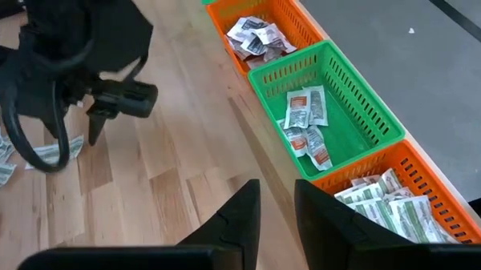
> Please determine whether the green basket at (364,129) is within 13 centimeters of the gripper's fingertips in straight-line distance. Write 1 for yes and 0 for no.
0
> Does 20 centimeters of forward motion undershoot the orange basket at (297,23), in terms of where the gripper's fingertips end up? Write 1 for yes and 0 for no.
1
> Which way does the green basket at (364,129) have to go in the picture to reach the orange basket at (297,23)? Up or down?
Up
> Should a helper move the orange basket at (297,23) left or right, as seen here, to put it in line with the gripper?
Left
